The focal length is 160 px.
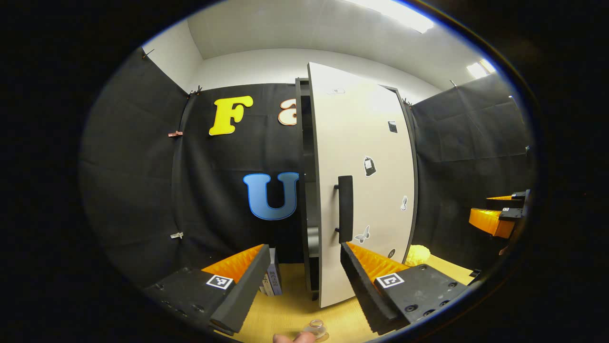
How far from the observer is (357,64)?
95.3cm

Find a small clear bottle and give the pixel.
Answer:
(315, 327)

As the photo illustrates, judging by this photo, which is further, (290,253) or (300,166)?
(290,253)

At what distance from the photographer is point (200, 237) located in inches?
28.46

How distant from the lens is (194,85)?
0.776 m

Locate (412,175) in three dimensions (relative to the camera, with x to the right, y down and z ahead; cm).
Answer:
(36.8, 0.6, 42.1)

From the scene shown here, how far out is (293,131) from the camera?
0.878 metres

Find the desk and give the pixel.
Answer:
(295, 309)

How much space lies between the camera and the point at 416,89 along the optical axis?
100.3cm

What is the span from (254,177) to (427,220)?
1189 millimetres

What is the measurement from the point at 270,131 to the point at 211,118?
0.410 m

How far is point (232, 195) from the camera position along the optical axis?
787mm

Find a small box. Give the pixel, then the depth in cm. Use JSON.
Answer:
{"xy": [272, 278], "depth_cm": 45.2}

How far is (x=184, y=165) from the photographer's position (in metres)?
0.712

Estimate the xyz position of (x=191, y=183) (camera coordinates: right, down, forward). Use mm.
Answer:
(-666, 69, 733)

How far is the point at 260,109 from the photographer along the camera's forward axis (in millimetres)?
856

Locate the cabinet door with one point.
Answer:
[366,186]

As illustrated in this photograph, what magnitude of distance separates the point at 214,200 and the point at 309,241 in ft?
2.142

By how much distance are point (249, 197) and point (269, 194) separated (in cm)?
11.6

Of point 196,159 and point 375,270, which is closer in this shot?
point 375,270
